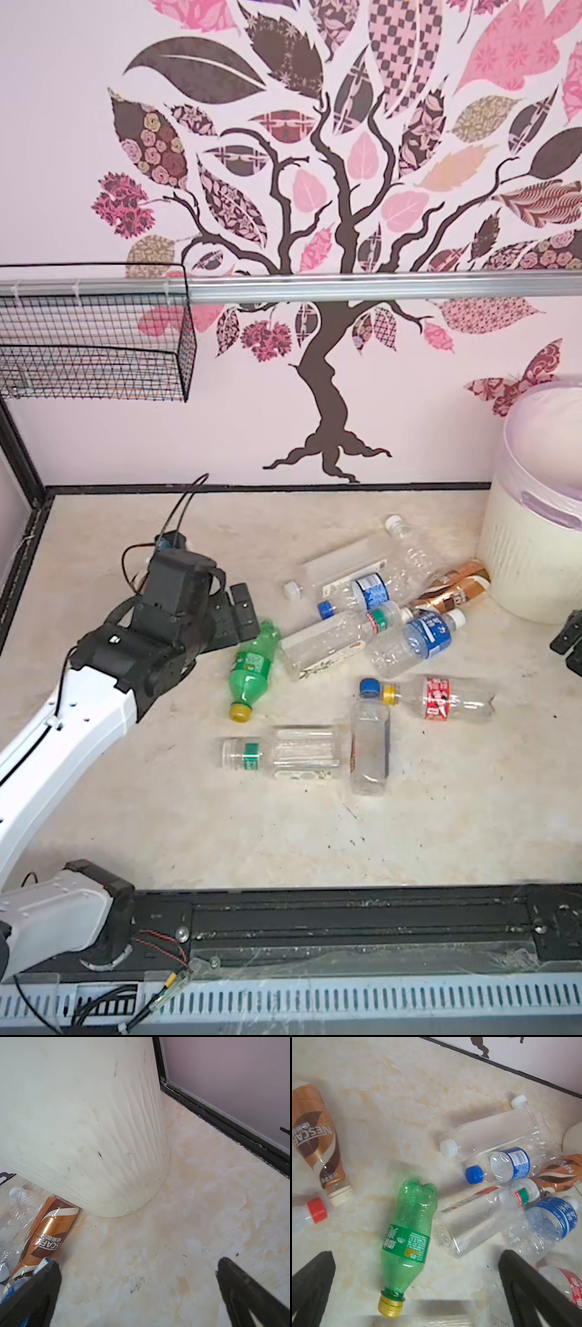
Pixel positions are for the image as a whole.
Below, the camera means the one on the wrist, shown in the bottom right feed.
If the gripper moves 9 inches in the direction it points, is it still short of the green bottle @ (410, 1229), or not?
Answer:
no
